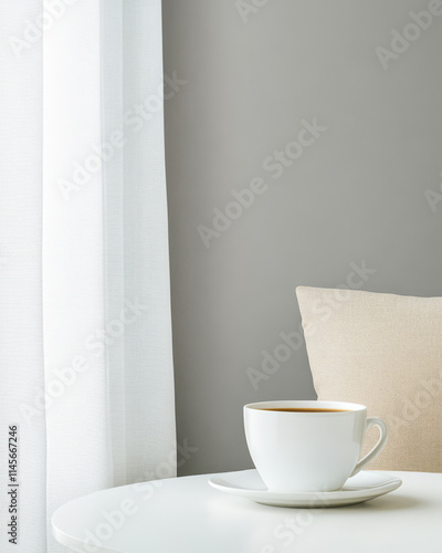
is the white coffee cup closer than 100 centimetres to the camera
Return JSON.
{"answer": true}
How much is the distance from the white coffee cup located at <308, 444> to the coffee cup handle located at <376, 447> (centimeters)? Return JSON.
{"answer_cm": 8.2}
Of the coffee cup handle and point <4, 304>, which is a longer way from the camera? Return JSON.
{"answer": "point <4, 304>"}
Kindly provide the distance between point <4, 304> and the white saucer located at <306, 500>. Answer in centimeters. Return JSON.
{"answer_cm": 45.5}
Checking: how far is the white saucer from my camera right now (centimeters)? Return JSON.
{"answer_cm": 78.1}
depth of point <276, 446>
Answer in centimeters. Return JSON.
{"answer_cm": 79.4}
